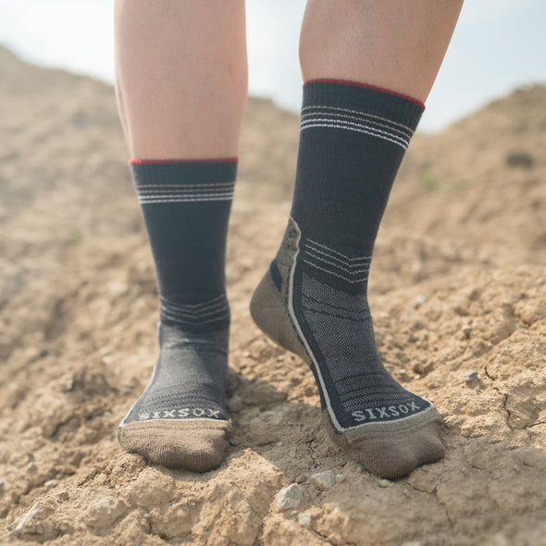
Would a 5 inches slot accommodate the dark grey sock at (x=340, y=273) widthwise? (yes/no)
yes

